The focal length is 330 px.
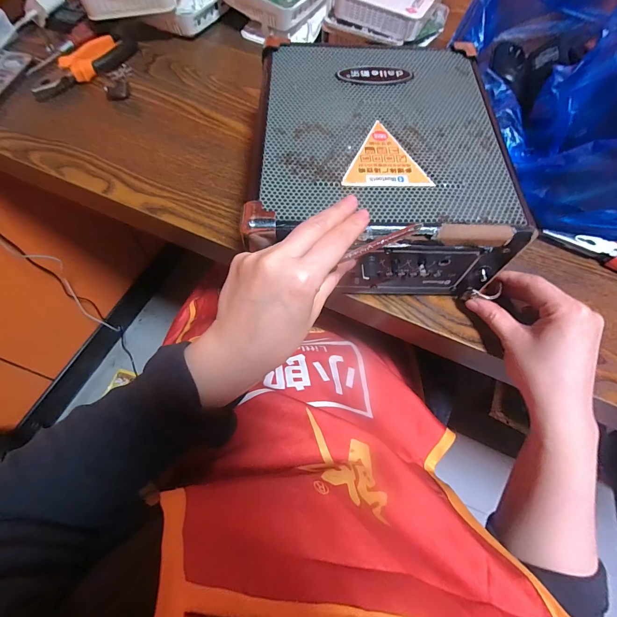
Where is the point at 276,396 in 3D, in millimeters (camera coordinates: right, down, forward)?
(-27, 76, 287)

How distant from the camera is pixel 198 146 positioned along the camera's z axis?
15.51 inches

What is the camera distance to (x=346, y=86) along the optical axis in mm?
303

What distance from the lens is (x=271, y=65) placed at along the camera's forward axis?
0.305 metres

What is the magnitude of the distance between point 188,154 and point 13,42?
32.2cm

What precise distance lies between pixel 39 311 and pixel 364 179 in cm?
88.5

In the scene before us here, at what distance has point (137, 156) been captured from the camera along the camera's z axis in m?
0.383

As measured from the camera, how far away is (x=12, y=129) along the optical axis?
1.268ft

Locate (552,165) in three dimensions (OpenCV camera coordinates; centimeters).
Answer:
(23.6, -13.8, 32.0)

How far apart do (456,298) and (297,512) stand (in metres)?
0.238

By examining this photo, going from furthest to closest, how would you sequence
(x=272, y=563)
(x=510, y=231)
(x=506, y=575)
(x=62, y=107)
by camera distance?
(x=62, y=107) > (x=510, y=231) > (x=506, y=575) > (x=272, y=563)

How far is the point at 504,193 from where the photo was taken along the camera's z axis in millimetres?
250

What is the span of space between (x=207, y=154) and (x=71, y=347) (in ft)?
2.572

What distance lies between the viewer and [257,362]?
0.712 ft

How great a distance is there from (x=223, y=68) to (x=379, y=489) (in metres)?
0.551

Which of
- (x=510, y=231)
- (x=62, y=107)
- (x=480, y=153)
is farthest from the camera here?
(x=62, y=107)

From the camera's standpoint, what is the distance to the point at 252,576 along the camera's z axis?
12.6 centimetres

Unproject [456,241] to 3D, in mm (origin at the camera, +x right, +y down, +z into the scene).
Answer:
(107, -48, 239)

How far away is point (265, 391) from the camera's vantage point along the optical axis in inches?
11.48

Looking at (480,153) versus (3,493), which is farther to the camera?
(480,153)

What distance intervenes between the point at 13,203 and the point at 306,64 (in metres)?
0.615

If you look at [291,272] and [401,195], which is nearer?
[291,272]

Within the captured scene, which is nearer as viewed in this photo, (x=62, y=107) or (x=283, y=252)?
(x=283, y=252)
